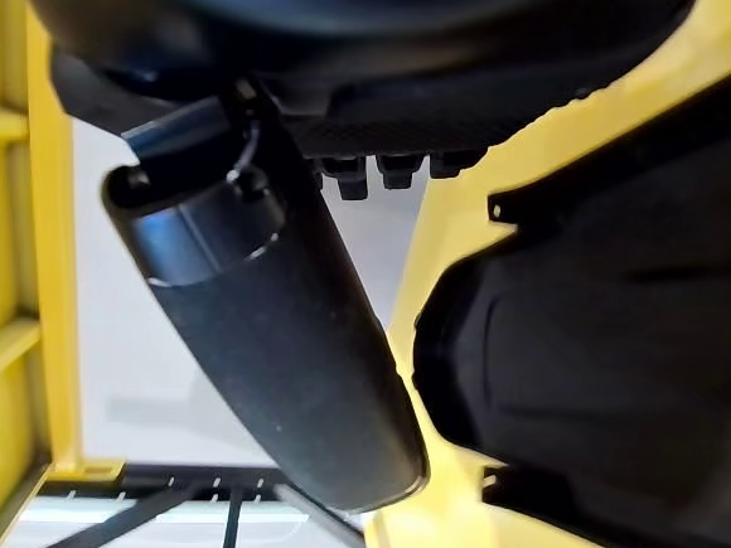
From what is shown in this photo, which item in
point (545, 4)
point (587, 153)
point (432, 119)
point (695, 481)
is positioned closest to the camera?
point (545, 4)

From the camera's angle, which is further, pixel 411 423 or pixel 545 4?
pixel 411 423

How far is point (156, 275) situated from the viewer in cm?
5.2

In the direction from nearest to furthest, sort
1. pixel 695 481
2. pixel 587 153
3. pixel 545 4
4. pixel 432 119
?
pixel 545 4, pixel 432 119, pixel 695 481, pixel 587 153

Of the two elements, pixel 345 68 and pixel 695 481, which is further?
pixel 695 481

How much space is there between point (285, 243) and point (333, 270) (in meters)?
0.011

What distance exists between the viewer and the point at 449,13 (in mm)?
45

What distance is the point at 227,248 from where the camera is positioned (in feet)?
0.165

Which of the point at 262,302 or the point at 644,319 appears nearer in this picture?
the point at 262,302

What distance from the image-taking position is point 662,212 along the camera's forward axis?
167mm

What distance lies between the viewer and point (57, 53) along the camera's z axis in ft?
0.166

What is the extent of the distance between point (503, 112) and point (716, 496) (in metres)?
0.169

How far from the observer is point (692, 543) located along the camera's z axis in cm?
13.9

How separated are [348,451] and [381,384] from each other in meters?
0.015

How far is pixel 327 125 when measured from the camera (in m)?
0.065

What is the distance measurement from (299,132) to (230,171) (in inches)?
0.79

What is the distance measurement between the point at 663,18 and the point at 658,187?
0.151m

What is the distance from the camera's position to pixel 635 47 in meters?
0.051

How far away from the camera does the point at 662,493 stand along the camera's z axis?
6.08 inches

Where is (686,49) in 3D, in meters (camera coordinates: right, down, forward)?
(0.130, -0.091, 0.158)

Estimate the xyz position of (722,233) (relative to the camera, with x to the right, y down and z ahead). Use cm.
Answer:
(13.5, -1.5, 14.5)

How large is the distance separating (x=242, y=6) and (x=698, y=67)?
0.188 meters

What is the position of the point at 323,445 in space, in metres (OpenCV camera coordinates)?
(-0.008, 0.033, 0.071)
